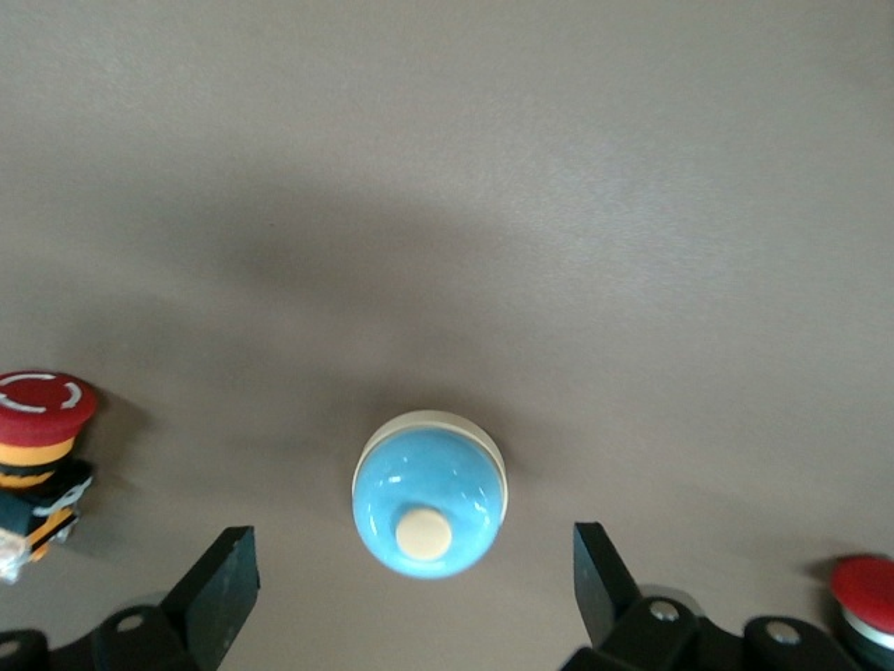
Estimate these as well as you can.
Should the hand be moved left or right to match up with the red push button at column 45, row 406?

I'm going with left.

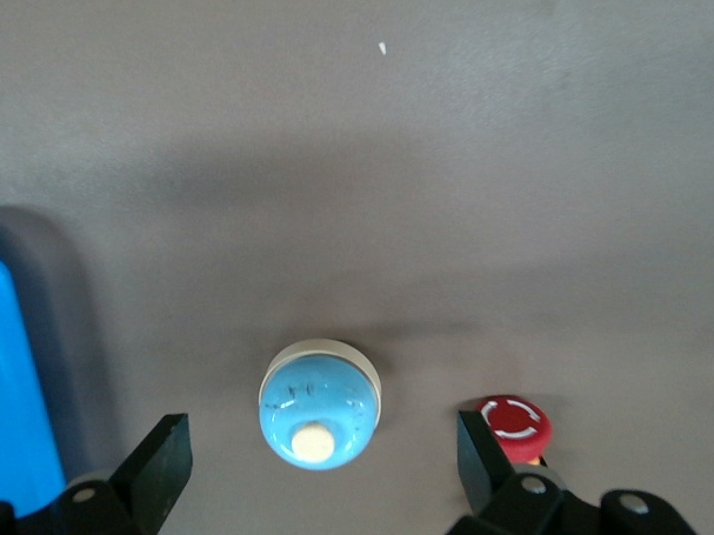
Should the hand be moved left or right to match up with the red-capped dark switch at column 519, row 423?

I'm going with right.

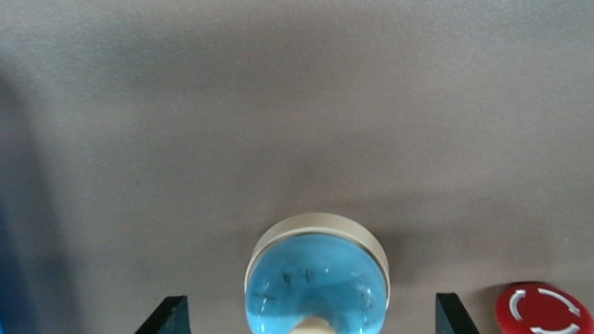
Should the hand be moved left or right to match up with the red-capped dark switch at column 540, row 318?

I'm going with right.

